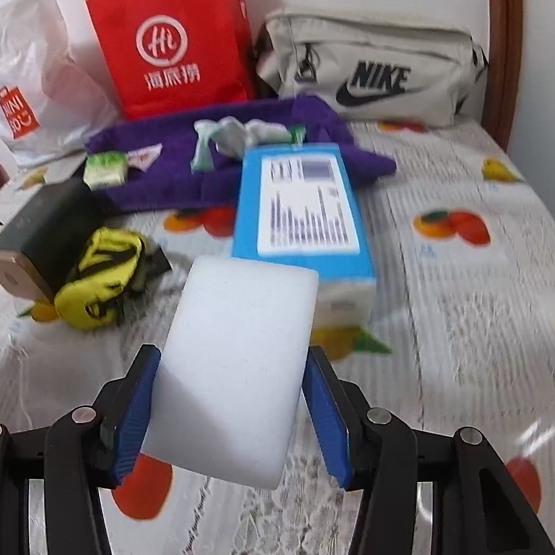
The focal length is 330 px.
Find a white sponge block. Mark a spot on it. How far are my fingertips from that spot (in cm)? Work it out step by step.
Where the fingertips would meet: at (234, 359), depth ≈ 12.9 cm
White sponge block: at (235, 370), depth ≈ 10.5 cm
Ahead = object depth - fingertip depth = 10.5 - 12.9 = -2.4 cm
Right of the fingertips ≈ 0.0 cm
Down from the fingertips ≈ -0.3 cm
Total distance = sqrt(ahead^2 + right^2 + down^2) = sqrt((-2.4)^2 + 0.0^2 + (-0.3)^2) = 2.4 cm
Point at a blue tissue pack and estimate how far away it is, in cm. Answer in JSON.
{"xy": [298, 221], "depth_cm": 21.2}
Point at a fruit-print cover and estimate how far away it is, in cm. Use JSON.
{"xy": [489, 290], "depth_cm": 20.6}
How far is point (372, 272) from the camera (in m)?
0.179
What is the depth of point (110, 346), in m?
0.240
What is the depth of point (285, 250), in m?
0.198
